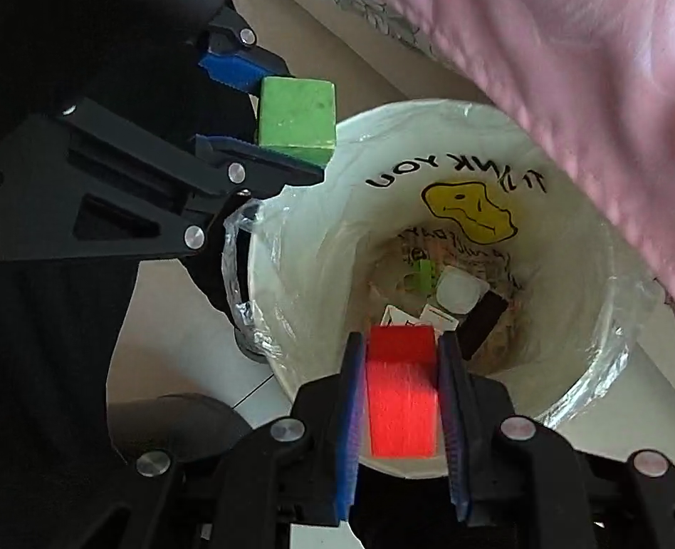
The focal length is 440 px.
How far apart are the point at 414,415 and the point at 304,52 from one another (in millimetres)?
709

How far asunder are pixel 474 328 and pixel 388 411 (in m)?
0.408

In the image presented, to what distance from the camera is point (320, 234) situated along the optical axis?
0.354 metres

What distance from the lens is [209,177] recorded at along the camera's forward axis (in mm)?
130

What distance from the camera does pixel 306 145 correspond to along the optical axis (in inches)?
6.02

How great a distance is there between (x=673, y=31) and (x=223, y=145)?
14.1cm

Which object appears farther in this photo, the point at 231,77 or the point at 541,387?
the point at 541,387

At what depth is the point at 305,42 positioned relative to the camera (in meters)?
0.683

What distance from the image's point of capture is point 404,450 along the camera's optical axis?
118 millimetres

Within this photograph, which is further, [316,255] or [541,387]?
[316,255]

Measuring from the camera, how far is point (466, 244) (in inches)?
18.66

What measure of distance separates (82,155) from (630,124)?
0.165 meters

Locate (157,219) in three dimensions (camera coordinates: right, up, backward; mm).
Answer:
(-51, 14, -116)

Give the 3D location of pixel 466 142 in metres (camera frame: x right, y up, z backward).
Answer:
(0.099, 0.103, -0.319)

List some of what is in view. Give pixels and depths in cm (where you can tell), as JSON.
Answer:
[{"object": "clear plastic bag", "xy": [282, 274]}, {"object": "white waste bin", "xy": [602, 274], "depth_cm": 23.8}, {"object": "red block", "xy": [402, 392], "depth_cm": 10.9}]

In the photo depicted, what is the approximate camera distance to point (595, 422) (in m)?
0.476

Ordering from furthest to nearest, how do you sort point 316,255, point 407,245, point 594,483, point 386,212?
point 407,245
point 386,212
point 316,255
point 594,483

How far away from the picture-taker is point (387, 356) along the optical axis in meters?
0.104
